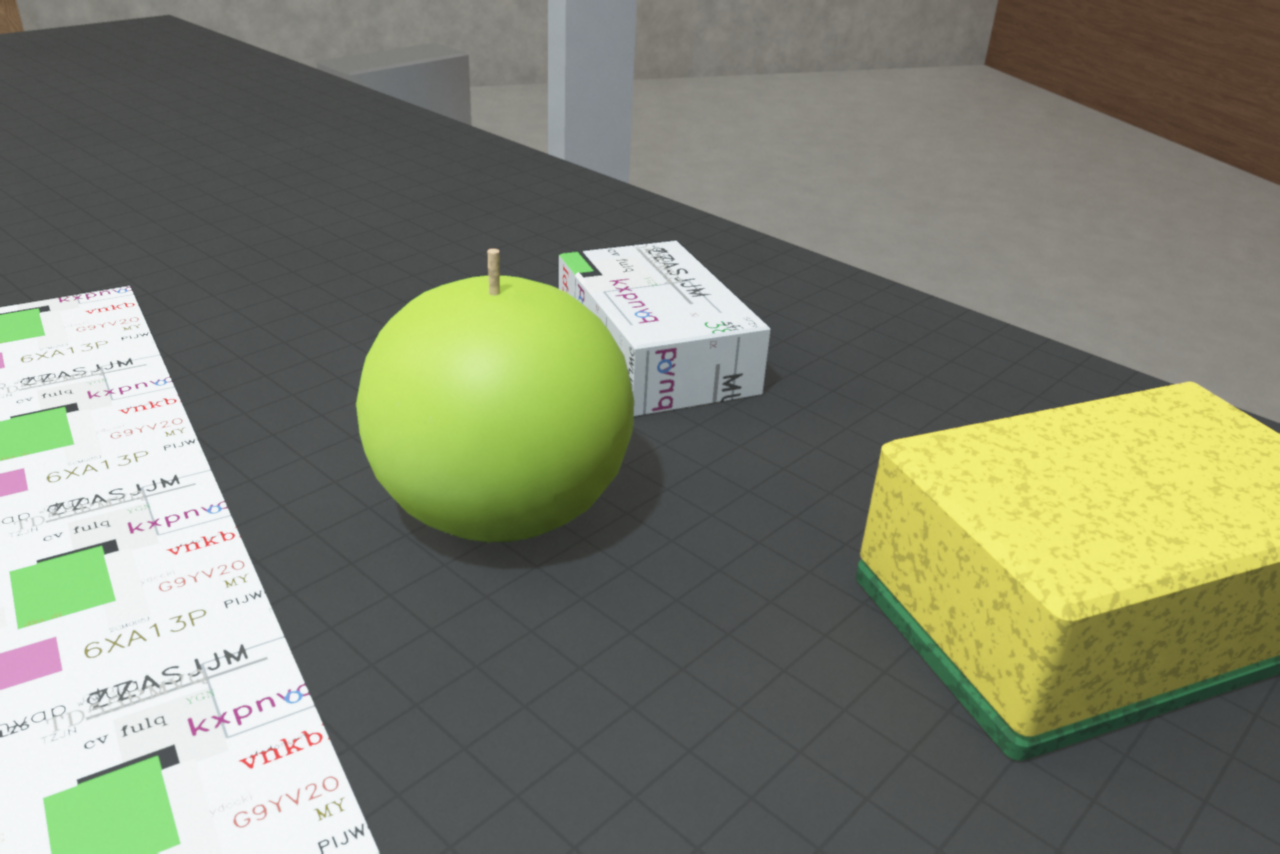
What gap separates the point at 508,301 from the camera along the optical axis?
0.760 feet

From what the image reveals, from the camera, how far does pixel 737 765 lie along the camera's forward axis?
0.201 metres

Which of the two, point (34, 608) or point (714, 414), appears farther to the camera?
point (714, 414)

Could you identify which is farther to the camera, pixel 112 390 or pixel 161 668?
pixel 112 390

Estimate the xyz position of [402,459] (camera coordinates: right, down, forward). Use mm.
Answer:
(-51, 7, 226)

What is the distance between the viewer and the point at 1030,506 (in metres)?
0.210

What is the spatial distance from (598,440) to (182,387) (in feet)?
0.490

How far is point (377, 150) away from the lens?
1.648ft

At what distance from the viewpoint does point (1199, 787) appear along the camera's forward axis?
202 mm

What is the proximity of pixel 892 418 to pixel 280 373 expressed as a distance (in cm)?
18.6

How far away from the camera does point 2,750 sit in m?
0.196

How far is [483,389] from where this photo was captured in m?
0.219

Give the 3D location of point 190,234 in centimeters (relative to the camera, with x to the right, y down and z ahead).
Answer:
(-17.5, -7.5, 40.6)

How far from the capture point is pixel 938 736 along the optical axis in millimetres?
210

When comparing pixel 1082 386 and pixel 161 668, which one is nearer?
pixel 161 668

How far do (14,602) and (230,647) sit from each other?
0.052 metres

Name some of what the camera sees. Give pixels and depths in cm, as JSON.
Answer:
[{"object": "sponge", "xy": [1083, 561], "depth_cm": 19.6}]

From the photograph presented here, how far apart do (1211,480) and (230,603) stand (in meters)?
0.214
